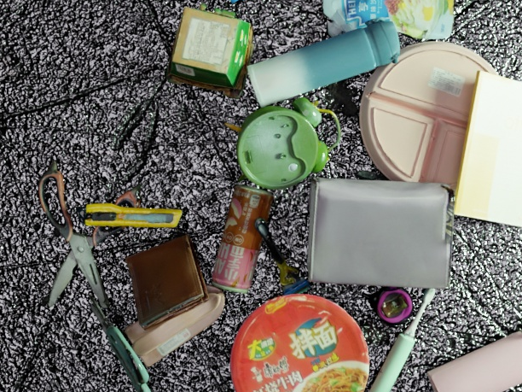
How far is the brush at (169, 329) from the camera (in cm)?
110.6
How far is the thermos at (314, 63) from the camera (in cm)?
112.0
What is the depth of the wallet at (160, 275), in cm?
109.9
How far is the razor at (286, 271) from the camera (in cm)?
111.5
